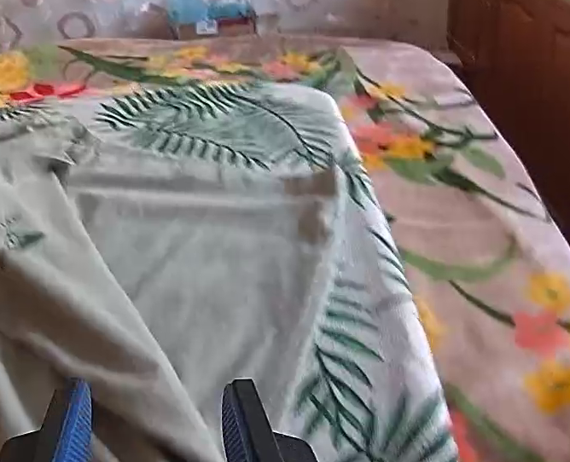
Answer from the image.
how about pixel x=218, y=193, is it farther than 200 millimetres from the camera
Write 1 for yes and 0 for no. 1
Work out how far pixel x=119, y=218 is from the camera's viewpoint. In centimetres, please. 30.2 centimetres
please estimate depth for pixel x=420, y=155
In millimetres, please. 932 millimetres
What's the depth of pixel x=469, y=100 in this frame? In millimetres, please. 1150 millimetres
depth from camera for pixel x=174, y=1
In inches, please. 76.6 inches
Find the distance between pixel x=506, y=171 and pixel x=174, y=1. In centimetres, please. 153.8 centimetres
